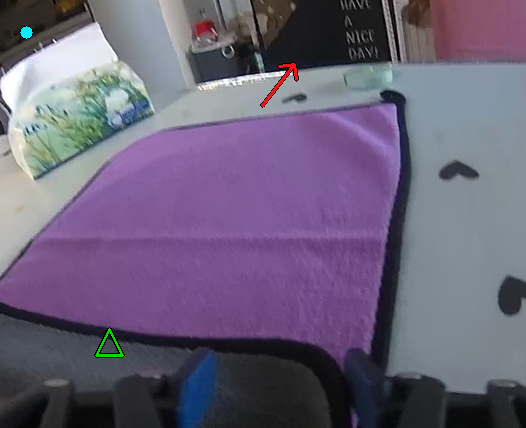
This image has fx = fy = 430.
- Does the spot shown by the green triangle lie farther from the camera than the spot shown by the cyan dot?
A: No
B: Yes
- A
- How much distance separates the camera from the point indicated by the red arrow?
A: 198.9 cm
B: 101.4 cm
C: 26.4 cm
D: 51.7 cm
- A
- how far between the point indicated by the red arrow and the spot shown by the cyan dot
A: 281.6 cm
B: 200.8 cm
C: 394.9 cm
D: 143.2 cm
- B
